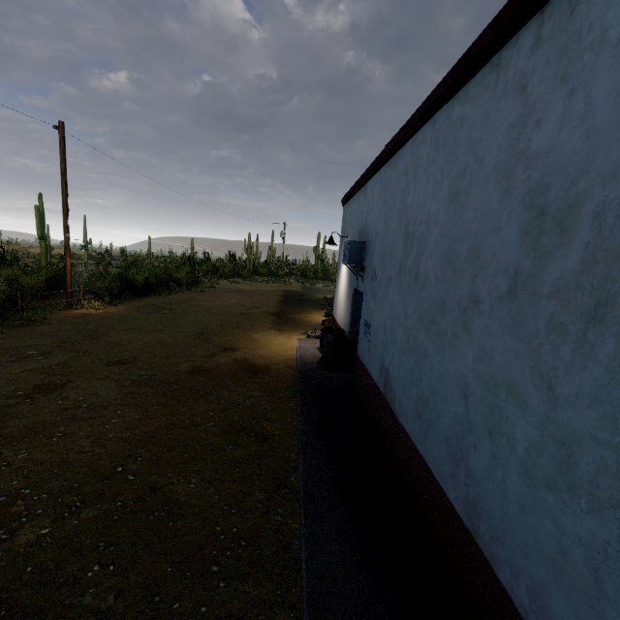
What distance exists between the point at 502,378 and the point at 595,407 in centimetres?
71

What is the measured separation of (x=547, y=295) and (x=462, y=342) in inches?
39.7

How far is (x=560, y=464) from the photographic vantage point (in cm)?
180

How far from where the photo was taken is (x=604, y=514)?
1.54 meters

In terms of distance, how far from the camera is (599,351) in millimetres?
1625

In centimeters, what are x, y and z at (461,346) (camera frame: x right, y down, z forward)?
(142, 34, 291)

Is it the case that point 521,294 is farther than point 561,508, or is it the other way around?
point 521,294

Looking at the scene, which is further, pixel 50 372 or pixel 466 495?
pixel 50 372

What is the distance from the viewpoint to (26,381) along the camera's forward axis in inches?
245

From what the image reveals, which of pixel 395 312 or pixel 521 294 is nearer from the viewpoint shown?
pixel 521 294

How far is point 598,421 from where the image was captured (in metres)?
1.60

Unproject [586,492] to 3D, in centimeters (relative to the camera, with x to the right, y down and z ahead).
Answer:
(146, 96, 163)

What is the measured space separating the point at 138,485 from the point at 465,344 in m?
4.09

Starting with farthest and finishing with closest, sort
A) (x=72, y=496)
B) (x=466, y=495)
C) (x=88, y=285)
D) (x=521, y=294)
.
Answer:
(x=88, y=285)
(x=72, y=496)
(x=466, y=495)
(x=521, y=294)

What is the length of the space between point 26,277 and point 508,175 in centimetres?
1973

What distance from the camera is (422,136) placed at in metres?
4.26

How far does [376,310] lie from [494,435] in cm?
365

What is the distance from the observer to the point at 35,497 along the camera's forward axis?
3.47m

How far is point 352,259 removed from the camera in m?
7.06

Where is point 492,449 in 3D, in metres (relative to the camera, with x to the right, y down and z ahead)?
(1.40, 1.07, 2.38)

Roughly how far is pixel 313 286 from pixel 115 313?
2671 centimetres

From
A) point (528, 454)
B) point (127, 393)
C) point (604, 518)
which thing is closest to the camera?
point (604, 518)

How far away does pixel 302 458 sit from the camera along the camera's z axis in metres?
4.53
